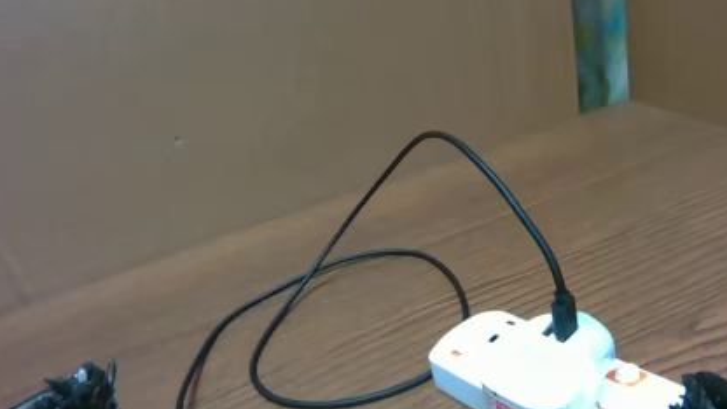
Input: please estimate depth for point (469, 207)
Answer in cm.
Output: Roughly 57.4 centimetres.
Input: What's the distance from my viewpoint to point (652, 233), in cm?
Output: Roughly 45.3 centimetres.
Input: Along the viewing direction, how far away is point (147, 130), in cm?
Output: Roughly 58.4 centimetres.
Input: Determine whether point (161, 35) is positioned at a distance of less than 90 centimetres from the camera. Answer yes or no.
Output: Yes.
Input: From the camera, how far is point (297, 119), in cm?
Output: Roughly 61.9 centimetres.
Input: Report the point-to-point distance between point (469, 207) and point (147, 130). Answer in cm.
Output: Roughly 33.3 centimetres.
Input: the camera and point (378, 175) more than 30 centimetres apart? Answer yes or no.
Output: Yes.
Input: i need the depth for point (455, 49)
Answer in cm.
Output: Roughly 63.8 centimetres.
